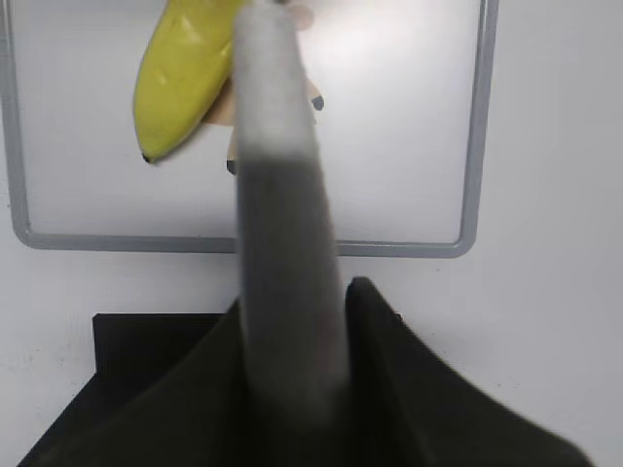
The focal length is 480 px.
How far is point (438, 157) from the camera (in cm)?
22.3
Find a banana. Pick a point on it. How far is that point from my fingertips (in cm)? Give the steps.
Where the fingertips would meet: pixel (308, 316), depth: about 12.1 cm
Banana: pixel (185, 70), depth: about 19.0 cm
Forward = object depth - fingertip depth = 19.0 - 12.1 = 6.9 cm
Right of the fingertips: about -4.9 cm
Down from the fingertips: about -8.3 cm
Total distance = sqrt(forward^2 + right^2 + down^2) = sqrt(6.9^2 + (-4.9)^2 + (-8.3)^2) = 11.9 cm
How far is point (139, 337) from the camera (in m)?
0.247
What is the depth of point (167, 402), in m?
0.069
